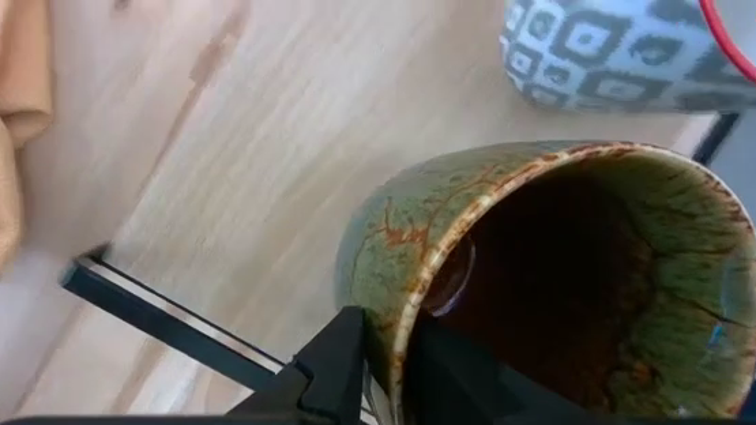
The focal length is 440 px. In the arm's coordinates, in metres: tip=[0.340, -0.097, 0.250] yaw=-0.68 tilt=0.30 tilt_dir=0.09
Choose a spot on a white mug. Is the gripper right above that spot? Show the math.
White mug: pixel (565, 63)
Going straight down, the gripper lands at: (314, 256)
Error right in the image ~ 0.080 m
Error up in the image ~ 0.078 m
Image right, in the arm's axes = (cos(yaw), sin(yaw)) = (cos(-0.68), sin(-0.68)) = (0.778, -0.629)
Image up, in the arm's axes = (-sin(yaw), cos(yaw)) = (0.629, 0.778)
Move = error right * image right + error up * image up = 0.080 * (0.778, -0.629) + 0.078 * (0.629, 0.778) = (0.111, 0.010) m
New position = tip + move = (0.340, -0.097) + (0.111, 0.010) = (0.451, -0.087) m
Length of the move = sqrt(0.111**2 + 0.010**2) = 0.111 m
Lined up (within 0.02 m)? 0.111 >= 0.02, so no
